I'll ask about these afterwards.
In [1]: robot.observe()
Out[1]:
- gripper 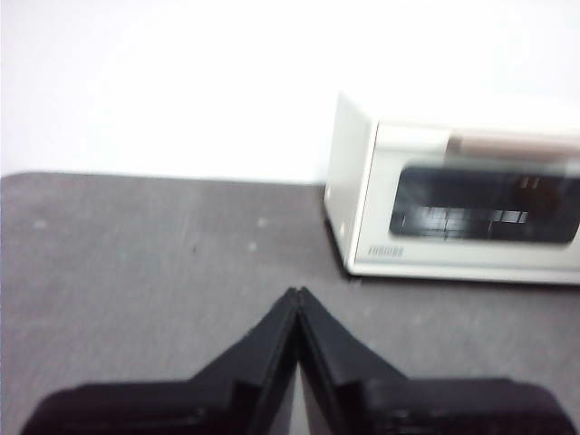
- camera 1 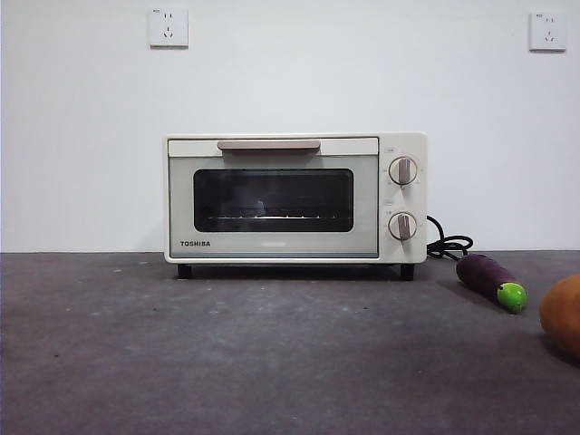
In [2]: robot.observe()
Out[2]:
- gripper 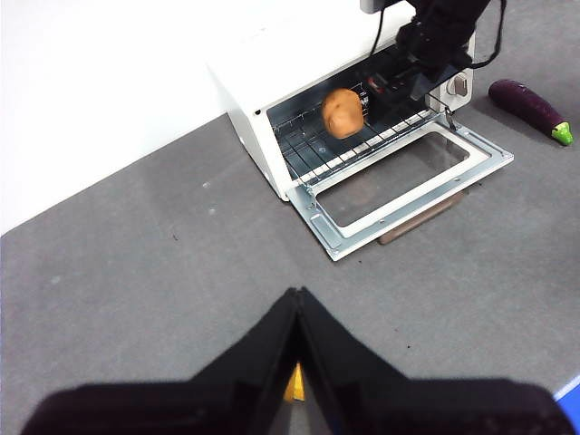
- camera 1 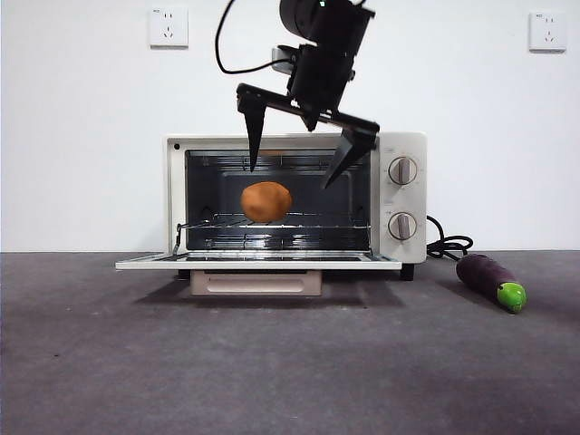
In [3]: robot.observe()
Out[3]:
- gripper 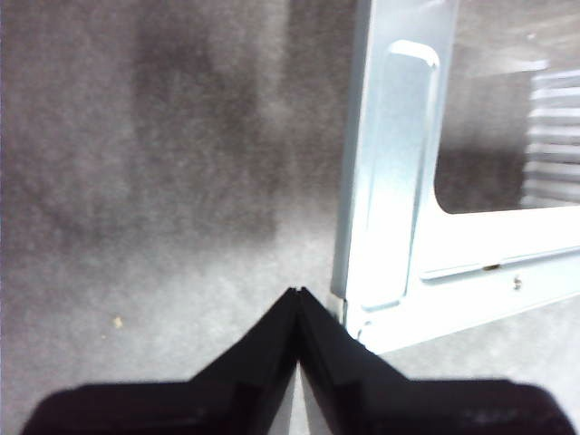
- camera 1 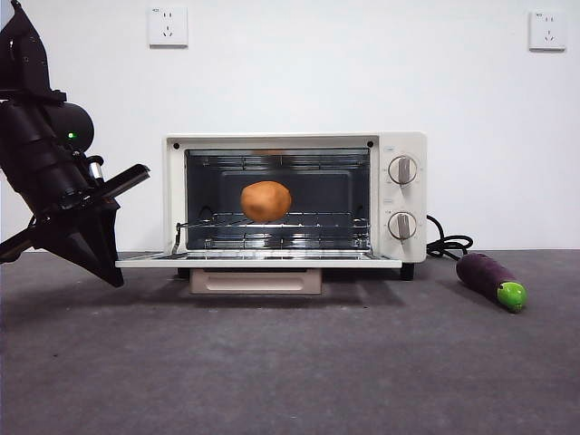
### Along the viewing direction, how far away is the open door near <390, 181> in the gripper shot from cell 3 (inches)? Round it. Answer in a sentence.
That's 4 inches.

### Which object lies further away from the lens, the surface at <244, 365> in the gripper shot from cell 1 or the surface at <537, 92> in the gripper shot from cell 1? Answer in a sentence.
My answer is the surface at <537, 92> in the gripper shot from cell 1.

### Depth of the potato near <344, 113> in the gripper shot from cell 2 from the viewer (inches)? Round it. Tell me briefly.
Roughly 23 inches from the viewpoint.

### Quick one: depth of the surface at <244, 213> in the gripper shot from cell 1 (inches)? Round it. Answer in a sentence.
It's 26 inches away.

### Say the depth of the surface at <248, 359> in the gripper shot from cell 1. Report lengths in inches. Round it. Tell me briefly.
3 inches, roughly.

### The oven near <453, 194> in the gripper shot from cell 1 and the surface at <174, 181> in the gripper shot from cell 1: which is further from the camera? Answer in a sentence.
The more distant is the surface at <174, 181> in the gripper shot from cell 1.

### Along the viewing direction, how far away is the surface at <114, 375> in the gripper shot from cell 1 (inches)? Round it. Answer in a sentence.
The depth is 13 inches.

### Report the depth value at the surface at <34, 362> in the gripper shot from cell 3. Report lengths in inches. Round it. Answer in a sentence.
It's 5 inches away.

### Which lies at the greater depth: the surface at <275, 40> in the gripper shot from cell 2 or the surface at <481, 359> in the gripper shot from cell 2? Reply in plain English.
Farther: the surface at <275, 40> in the gripper shot from cell 2

